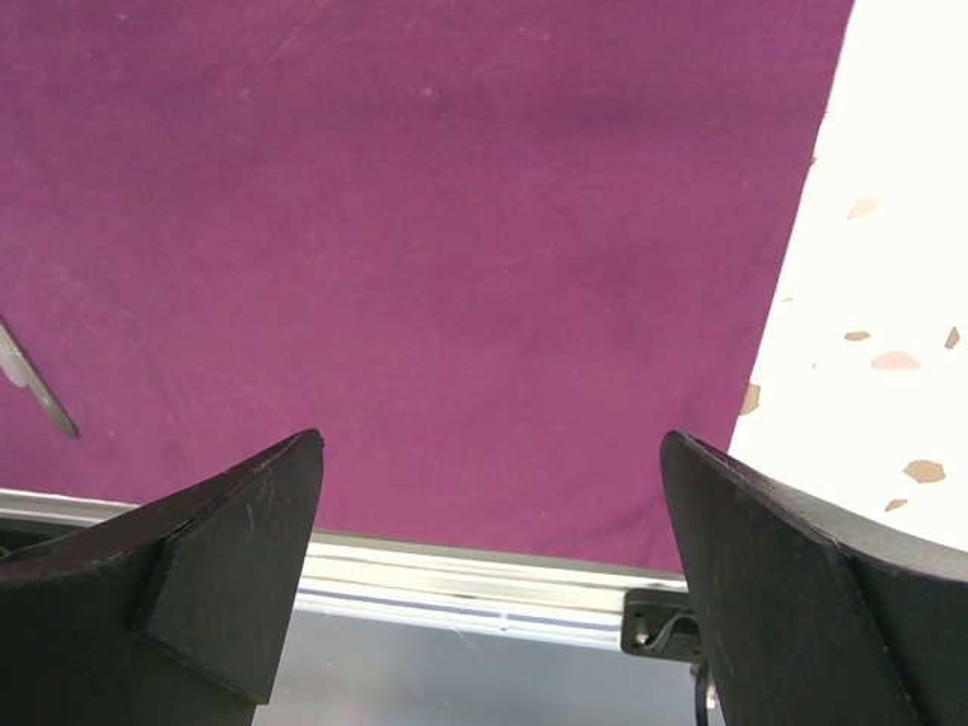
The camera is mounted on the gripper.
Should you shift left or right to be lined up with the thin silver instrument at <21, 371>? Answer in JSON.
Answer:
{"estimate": "left"}
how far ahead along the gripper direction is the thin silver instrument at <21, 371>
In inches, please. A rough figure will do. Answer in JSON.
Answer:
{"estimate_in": 6}
